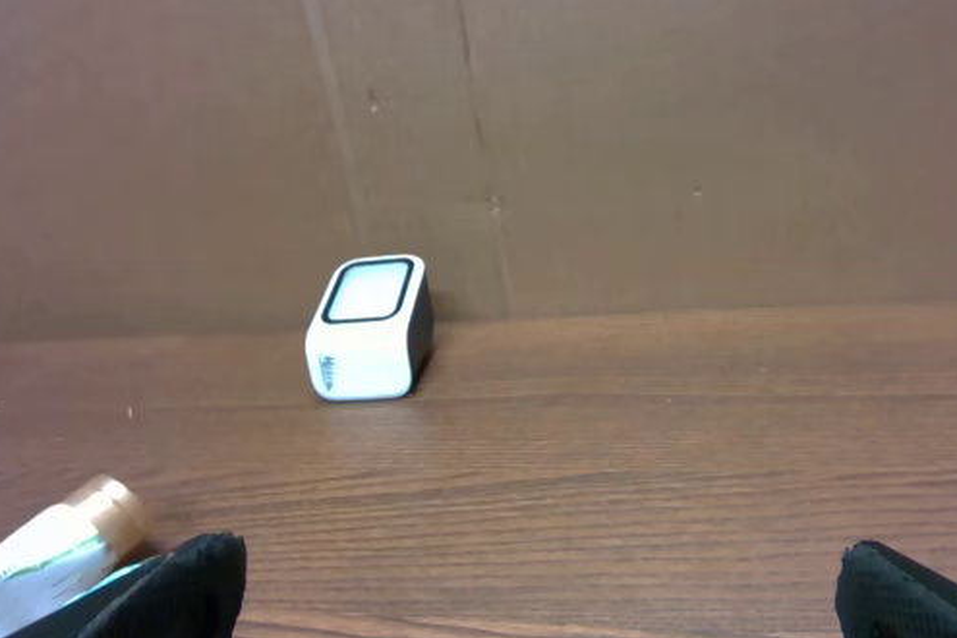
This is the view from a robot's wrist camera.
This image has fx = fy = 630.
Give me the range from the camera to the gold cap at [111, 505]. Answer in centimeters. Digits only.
35.7
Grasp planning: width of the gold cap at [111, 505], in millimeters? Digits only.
26
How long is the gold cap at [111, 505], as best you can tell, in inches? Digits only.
1.8
